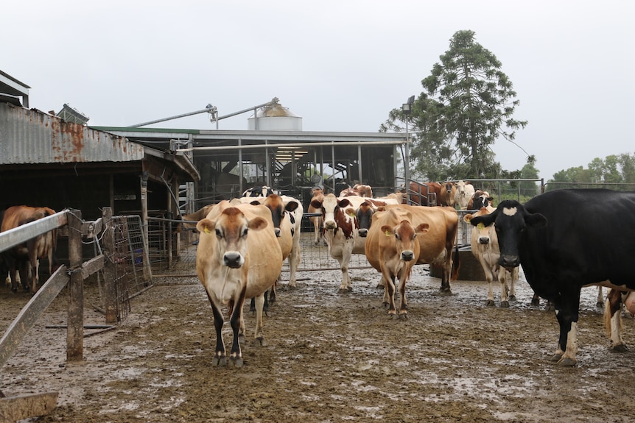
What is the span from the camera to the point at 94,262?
7.34 metres

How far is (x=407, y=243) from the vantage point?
371 inches

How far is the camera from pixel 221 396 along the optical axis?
5355 millimetres

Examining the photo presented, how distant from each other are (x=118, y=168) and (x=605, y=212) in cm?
1043

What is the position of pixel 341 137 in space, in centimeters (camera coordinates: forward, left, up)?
(2825, -105, 327)

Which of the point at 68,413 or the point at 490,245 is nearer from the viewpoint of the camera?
the point at 68,413

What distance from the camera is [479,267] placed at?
13.5 metres

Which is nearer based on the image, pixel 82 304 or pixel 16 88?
pixel 82 304

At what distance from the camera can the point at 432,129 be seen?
40.9 m

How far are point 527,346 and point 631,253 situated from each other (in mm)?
1594

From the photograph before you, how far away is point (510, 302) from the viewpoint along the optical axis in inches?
419

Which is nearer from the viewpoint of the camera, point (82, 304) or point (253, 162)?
point (82, 304)

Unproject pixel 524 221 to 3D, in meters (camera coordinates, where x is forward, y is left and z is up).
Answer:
(6.89, -2.22, -0.11)

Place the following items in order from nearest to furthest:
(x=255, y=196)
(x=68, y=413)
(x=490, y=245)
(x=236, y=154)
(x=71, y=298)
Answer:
(x=68, y=413), (x=71, y=298), (x=490, y=245), (x=255, y=196), (x=236, y=154)

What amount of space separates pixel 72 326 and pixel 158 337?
1.54m

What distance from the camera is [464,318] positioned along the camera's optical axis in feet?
30.3

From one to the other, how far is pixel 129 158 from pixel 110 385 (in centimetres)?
706

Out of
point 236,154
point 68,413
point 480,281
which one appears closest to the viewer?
point 68,413

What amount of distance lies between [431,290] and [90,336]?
659 centimetres

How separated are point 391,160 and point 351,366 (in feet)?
77.5

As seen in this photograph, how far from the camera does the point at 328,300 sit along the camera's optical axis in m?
11.0

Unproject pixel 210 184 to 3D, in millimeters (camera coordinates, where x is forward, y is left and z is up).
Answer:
(28688, 4783, 1216)

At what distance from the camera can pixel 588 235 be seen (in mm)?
6645
